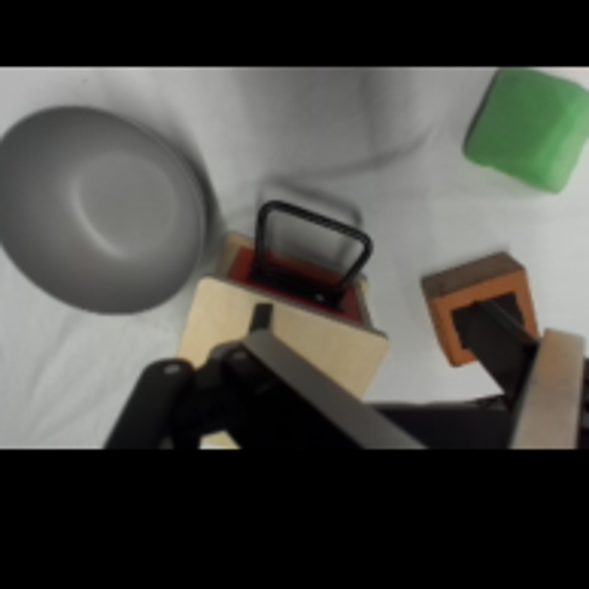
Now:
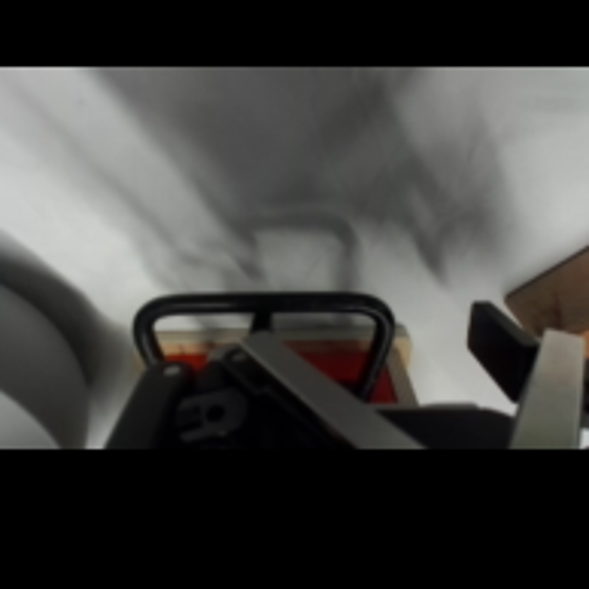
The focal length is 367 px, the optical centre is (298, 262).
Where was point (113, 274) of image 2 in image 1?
[237, 192]
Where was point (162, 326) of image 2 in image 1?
[243, 230]
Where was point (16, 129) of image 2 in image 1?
[238, 113]
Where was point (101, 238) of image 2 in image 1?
[243, 172]
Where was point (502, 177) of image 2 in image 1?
[427, 213]
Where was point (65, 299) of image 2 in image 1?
[205, 196]
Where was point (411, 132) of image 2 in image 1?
[396, 178]
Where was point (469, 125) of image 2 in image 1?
[419, 185]
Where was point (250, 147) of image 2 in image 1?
[329, 158]
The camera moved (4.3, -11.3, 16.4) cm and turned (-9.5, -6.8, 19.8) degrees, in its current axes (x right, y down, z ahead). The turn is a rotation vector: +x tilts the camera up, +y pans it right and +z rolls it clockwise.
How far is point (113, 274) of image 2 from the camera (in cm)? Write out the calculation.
In image 1: (237, 192)
Lens distortion: small
Without the rotation = (237, 192) rotated by (9.5, 6.8, -19.8) degrees = (248, 148)
Shift in x = 248 - 113 = 135 px
Pixels from centre = 248 - 298 = -50 px
Depth = (focal length · move right - pixels from centre · move ahead) / shift = (367 · 4.3 - (-50) · 16.4) / 135 = (1578.1 - (-820)) / 135 = 2398.1 / 135 = 17.8 cm
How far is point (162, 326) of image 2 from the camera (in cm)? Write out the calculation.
In image 1: (243, 230)
Lens distortion: small
Without the rotation = (243, 230) rotated by (9.5, 6.8, -19.8) degrees = (267, 183)
Shift in y = 183 - 326 = -143 px
Pixels from centre = 183 - 262 = -79 px
Depth = (focal length · move down - pixels from centre · move ahead) / shift = (367 · (-11.3) - (-79) · 16.4) / (-143) = (-4147.1 - (-1295.6)) / (-143) = -2851.5 / (-143) = 19.9 cm
